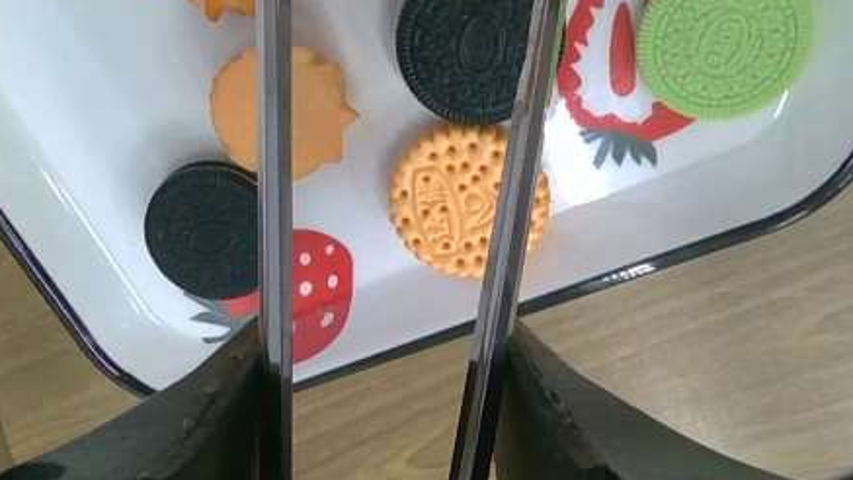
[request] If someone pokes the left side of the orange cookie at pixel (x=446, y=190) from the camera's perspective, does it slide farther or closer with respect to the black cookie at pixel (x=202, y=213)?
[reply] farther
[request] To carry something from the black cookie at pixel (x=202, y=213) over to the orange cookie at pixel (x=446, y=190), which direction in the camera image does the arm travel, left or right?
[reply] right
